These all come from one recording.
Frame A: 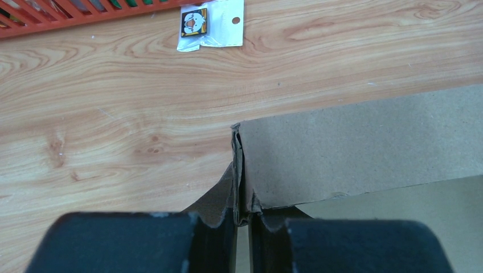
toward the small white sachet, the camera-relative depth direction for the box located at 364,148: farther
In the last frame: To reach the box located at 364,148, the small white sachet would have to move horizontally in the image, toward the right.
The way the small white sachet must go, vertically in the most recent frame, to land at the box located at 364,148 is down.
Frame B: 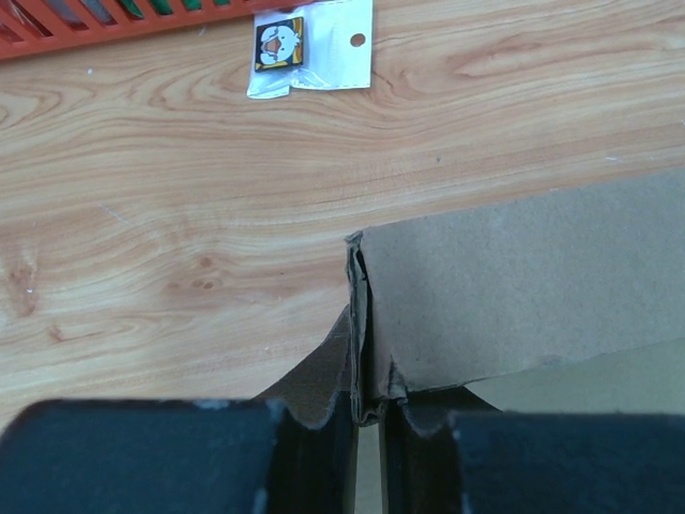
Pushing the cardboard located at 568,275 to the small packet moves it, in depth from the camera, farther
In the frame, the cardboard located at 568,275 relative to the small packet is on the right.
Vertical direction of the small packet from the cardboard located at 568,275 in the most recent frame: up
